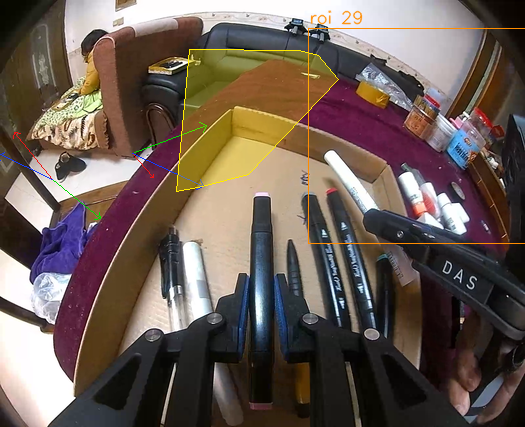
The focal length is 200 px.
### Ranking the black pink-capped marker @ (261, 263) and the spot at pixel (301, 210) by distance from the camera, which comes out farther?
the spot at pixel (301, 210)

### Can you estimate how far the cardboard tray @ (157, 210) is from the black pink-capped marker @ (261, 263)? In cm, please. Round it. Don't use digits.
eight centimetres

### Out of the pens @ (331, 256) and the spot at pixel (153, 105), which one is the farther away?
the spot at pixel (153, 105)

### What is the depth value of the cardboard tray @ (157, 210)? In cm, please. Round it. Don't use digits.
thirteen centimetres

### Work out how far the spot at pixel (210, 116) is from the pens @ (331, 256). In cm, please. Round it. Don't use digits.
twenty-four centimetres

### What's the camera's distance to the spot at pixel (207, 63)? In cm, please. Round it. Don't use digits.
one hundred eight centimetres

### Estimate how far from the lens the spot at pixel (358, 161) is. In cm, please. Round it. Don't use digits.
twenty-two centimetres

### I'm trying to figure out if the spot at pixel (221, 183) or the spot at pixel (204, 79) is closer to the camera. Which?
the spot at pixel (221, 183)

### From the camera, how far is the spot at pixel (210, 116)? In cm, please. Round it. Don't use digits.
twenty-four centimetres

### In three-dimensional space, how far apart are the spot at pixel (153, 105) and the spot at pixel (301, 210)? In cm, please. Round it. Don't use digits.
one hundred twenty-eight centimetres

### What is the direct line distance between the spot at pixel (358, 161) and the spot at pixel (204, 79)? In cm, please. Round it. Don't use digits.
one hundred thirty-one centimetres

